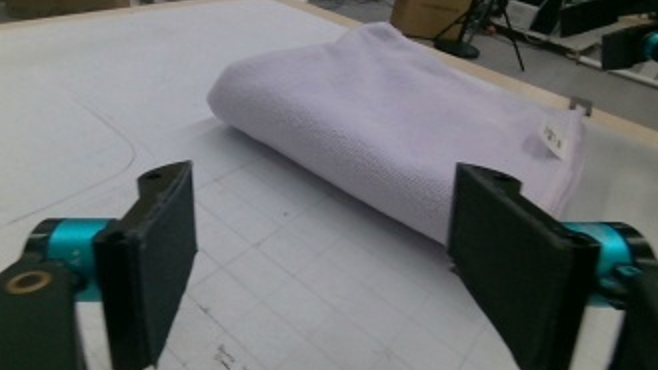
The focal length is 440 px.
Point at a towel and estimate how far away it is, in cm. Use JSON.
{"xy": [355, 105], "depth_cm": 24.6}
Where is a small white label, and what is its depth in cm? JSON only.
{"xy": [553, 137], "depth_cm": 23.7}
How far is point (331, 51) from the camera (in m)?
0.29
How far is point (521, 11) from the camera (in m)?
2.86
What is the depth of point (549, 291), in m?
0.07
